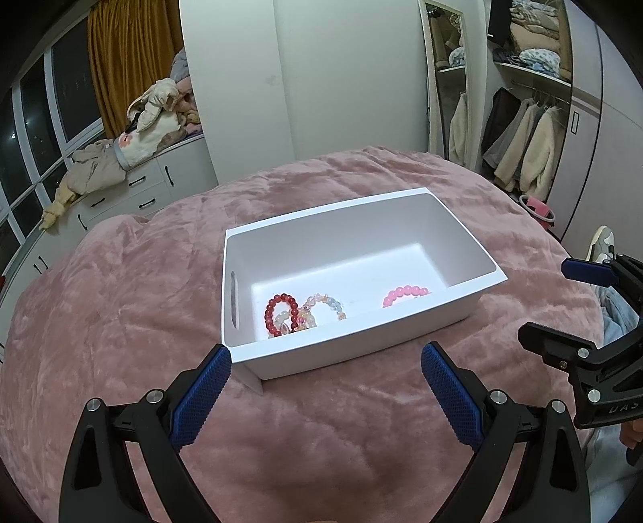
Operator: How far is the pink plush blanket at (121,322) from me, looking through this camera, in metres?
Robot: 0.295 metres
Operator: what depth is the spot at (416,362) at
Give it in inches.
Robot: 10.1 inches
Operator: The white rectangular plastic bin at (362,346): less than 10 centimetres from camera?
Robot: Nope
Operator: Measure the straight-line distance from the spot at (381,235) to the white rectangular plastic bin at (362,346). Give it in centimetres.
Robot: 17.8 centimetres
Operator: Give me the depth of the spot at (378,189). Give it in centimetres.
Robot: 47.6 centimetres
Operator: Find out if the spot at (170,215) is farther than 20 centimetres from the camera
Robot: Yep
